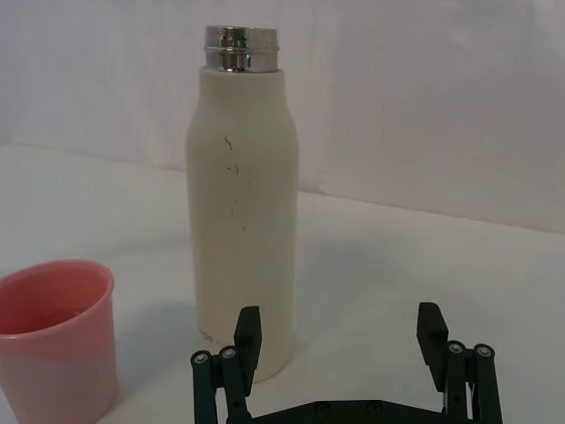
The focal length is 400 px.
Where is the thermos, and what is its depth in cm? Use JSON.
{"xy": [243, 214], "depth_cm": 22.0}
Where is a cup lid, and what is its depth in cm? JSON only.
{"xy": [54, 339], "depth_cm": 19.6}
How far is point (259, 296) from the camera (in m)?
0.245
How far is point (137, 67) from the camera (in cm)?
57.0
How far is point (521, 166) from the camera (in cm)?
48.6
